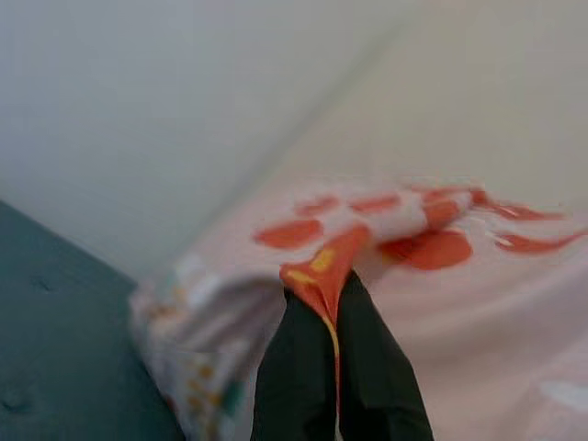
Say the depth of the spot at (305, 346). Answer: 68 mm
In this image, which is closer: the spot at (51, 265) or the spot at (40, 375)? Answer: The spot at (40, 375)
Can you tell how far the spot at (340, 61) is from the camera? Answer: 865 mm
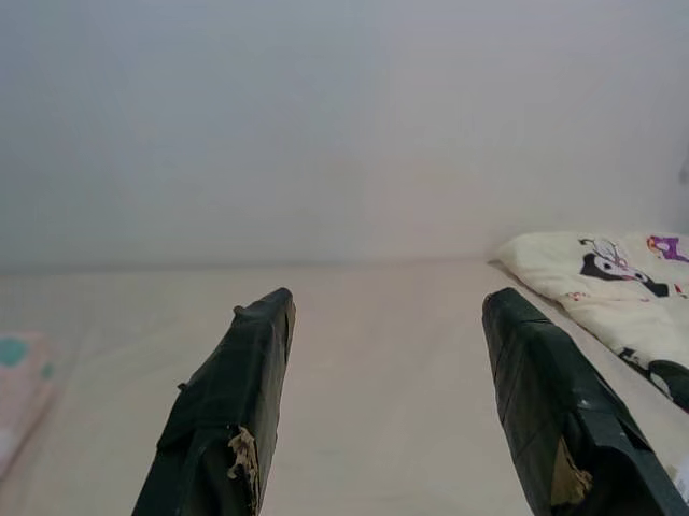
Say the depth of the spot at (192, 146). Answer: 844 mm
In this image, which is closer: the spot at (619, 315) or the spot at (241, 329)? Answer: The spot at (241, 329)
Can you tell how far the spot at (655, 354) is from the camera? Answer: 724 mm
